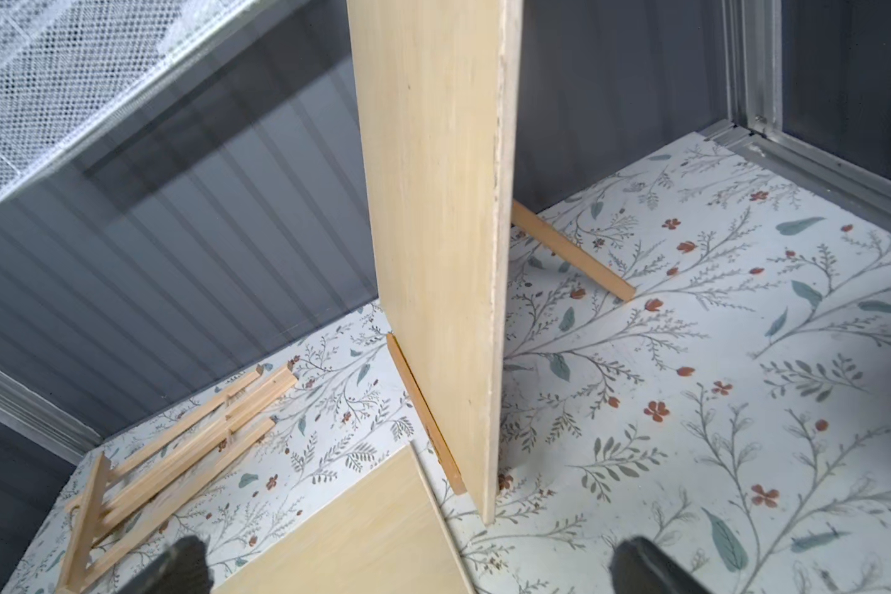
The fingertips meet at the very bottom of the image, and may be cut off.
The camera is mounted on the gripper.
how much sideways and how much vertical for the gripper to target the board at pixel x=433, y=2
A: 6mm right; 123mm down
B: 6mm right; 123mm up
B
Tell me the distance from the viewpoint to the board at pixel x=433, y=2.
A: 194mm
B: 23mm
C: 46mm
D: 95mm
A
